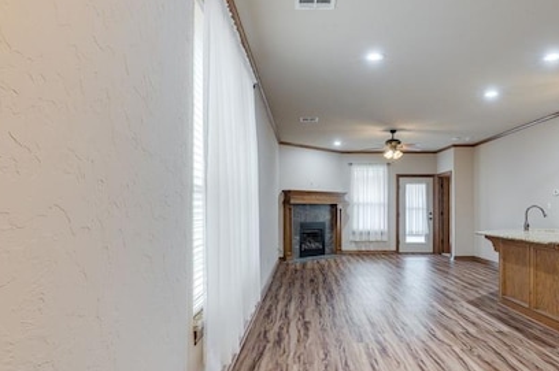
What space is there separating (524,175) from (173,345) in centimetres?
655

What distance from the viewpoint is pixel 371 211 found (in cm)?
868

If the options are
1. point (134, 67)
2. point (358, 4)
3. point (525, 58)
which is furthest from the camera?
point (525, 58)

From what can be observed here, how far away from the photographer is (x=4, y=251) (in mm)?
666

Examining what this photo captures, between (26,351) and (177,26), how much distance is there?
137cm

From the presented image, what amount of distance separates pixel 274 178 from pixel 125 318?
5.32 m

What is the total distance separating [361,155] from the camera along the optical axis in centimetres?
877

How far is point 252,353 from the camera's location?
275 centimetres

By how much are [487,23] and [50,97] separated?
3.03 meters

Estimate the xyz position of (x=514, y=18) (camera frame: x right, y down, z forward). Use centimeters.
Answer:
(183, -129, 251)

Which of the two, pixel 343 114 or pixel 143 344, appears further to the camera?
pixel 343 114

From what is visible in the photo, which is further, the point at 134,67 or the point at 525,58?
the point at 525,58

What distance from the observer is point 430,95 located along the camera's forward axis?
435cm

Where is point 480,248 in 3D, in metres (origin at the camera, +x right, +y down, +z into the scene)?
(4.50, 1.41, 7.18)

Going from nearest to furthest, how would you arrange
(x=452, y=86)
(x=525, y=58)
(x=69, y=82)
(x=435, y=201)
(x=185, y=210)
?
(x=69, y=82) < (x=185, y=210) < (x=525, y=58) < (x=452, y=86) < (x=435, y=201)

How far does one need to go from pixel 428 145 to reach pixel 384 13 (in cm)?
594

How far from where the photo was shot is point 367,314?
3723 millimetres

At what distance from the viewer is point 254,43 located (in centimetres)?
310

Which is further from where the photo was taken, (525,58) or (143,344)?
(525,58)

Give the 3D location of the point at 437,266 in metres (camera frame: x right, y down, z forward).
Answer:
(3.25, 1.65, 6.64)

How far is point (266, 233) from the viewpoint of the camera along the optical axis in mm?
5021

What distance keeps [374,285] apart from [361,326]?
1910mm

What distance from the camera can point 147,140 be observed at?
1.29m
